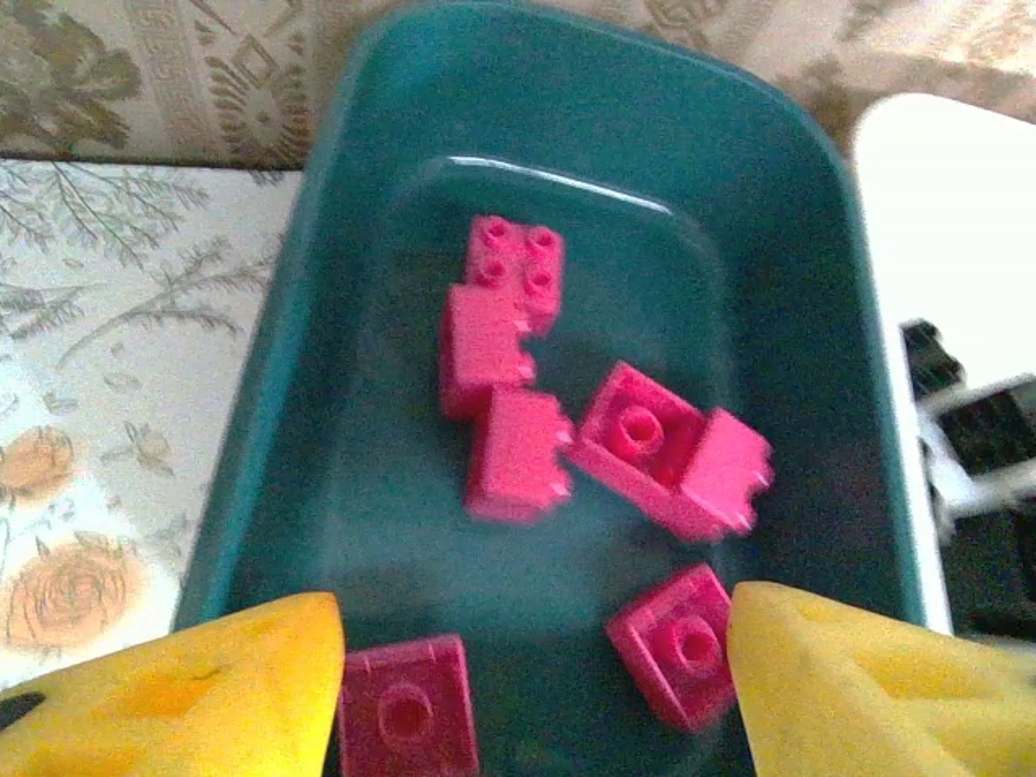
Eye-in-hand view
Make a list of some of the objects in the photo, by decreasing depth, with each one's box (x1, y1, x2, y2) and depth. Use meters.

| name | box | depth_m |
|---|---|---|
| dark green plastic bin | [176, 2, 919, 777] | 0.253 |
| black plastic part | [902, 321, 963, 400] | 0.243 |
| black plastic part | [937, 379, 1036, 476] | 0.237 |
| pink toy brick | [465, 215, 565, 337] | 0.213 |
| black plastic part | [942, 505, 1036, 639] | 0.199 |
| pink toy brick | [439, 285, 536, 419] | 0.188 |
| pink toy brick | [568, 363, 772, 541] | 0.186 |
| pink toy brick | [605, 565, 735, 732] | 0.176 |
| pink toy brick | [465, 388, 573, 523] | 0.173 |
| pink toy brick | [338, 635, 479, 777] | 0.153 |

